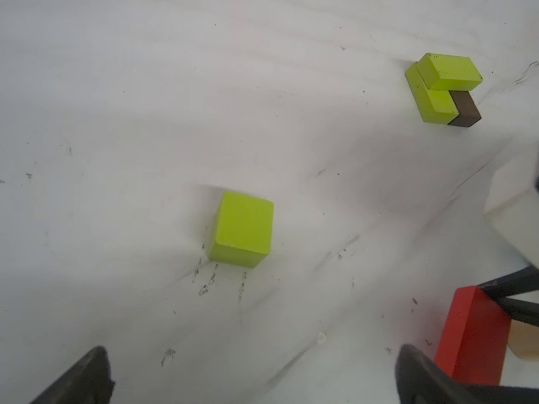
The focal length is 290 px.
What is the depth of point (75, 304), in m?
0.148
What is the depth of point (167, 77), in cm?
22.2
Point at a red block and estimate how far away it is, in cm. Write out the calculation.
Position in the image: (475, 335)
Opposite edges: (444, 328), (506, 343)
Span in the image = √((506 − 444)² + (343 − 328)²) = 64 px
Physical span ≈ 3.6 cm
Depth = focal length × physical span ÷ span in the image = 290 × 3.6 ÷ 64 = 16.3 cm
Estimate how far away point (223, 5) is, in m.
0.274
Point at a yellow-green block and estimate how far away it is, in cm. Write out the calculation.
Position in the image: (242, 232)
Opposite edges: (214, 224), (271, 236)
Span in the image = √((271 − 214)² + (236 − 224)²) = 58 px
Physical span ≈ 3.1 cm
Depth = focal length × physical span ÷ span in the image = 290 × 3.1 ÷ 58 = 15.5 cm
